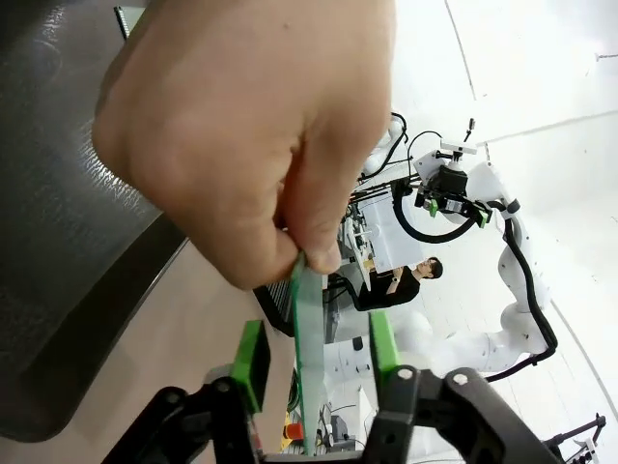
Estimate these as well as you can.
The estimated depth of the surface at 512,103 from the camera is 12 ft.
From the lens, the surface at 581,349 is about 8 ft away.
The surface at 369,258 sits 9 ft from the camera.
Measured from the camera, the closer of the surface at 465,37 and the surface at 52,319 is the surface at 52,319.
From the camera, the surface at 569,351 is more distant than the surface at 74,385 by 7 ft.
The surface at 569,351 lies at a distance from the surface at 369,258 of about 7 ft.
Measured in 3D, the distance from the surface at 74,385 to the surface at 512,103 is 15 ft.
